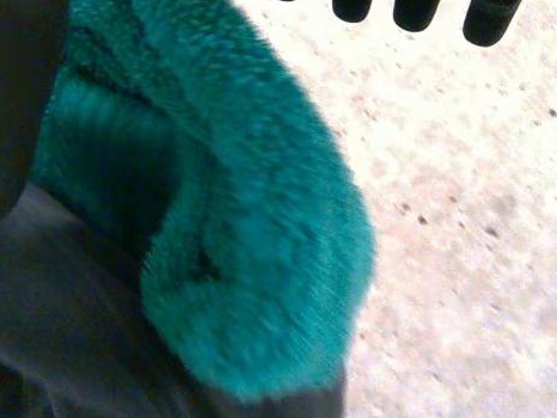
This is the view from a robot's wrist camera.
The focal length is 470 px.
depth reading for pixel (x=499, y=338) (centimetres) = 51.5
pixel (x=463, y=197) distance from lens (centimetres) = 51.8
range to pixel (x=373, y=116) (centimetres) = 52.6
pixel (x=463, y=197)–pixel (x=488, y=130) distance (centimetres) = 7.8
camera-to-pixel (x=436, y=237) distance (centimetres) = 52.1
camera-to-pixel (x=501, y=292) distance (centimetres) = 51.4
